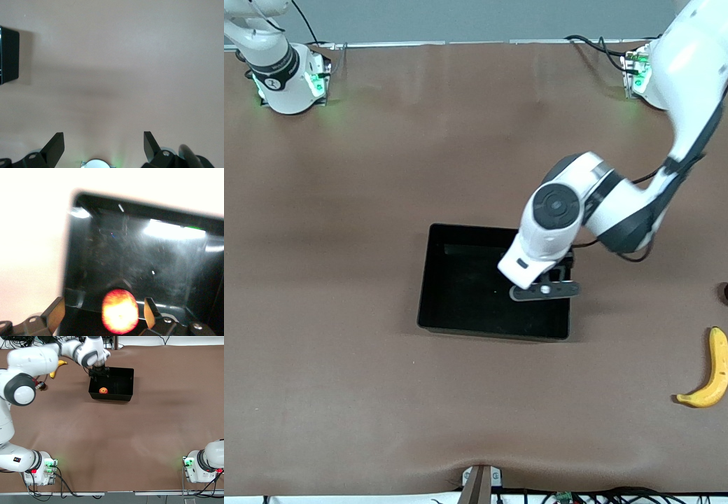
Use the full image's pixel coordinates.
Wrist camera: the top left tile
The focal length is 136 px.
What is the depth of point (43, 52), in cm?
62.0
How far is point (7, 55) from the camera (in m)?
0.550
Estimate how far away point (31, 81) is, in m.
0.657
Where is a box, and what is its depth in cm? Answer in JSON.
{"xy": [8, 56], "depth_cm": 55.6}
